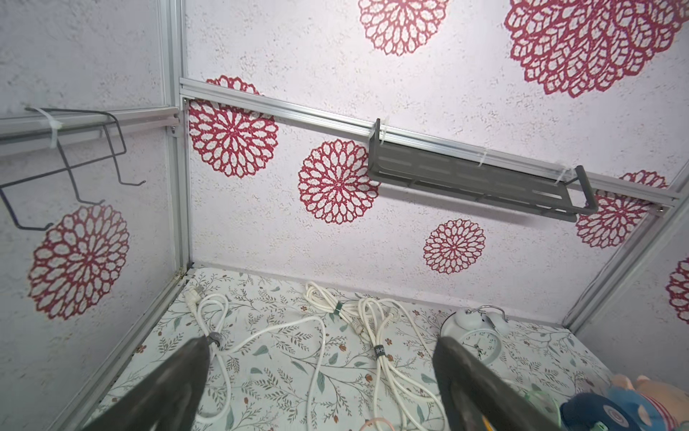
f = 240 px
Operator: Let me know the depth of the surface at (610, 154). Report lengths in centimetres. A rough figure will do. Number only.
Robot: 55
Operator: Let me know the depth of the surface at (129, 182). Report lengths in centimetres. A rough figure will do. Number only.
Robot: 45
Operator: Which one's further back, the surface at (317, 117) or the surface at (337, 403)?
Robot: surface at (317, 117)
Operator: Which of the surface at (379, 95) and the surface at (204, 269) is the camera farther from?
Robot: surface at (204, 269)
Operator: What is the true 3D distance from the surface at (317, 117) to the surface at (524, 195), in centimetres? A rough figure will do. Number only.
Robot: 45
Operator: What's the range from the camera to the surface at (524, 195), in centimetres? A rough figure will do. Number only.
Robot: 49
